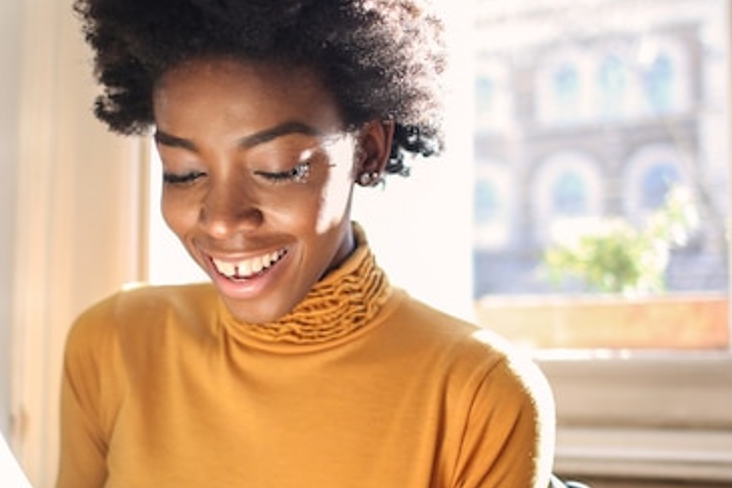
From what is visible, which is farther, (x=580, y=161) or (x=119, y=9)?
(x=580, y=161)

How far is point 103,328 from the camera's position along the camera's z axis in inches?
41.9

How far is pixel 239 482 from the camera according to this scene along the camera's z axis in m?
0.91

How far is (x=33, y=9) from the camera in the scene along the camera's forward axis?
1.42 m

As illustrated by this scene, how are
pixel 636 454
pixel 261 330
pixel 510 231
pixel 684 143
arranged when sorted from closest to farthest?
pixel 261 330 → pixel 636 454 → pixel 684 143 → pixel 510 231

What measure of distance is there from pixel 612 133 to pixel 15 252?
120 centimetres

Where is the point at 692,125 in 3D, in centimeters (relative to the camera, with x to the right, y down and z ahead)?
(56, -20, 164)

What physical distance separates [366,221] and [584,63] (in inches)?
25.4

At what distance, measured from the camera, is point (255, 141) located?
83 cm

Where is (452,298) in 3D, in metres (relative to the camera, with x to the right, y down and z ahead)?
(0.14, 0.09, 1.47)

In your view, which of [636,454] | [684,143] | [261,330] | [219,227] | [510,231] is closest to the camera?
[219,227]

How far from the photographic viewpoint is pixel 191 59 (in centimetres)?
86

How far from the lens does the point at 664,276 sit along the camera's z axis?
1.63 m

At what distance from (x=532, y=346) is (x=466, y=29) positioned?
1.81 feet

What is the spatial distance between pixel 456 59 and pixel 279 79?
2.34 ft

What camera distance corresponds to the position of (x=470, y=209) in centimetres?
151

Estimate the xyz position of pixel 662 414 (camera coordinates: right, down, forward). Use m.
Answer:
(0.43, 0.25, 1.35)

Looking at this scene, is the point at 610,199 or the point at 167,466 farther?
the point at 610,199

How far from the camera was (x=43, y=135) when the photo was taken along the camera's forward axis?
1389 millimetres

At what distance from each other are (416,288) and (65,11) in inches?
27.3

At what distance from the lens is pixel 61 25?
141 centimetres

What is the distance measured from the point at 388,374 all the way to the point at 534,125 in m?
1.46
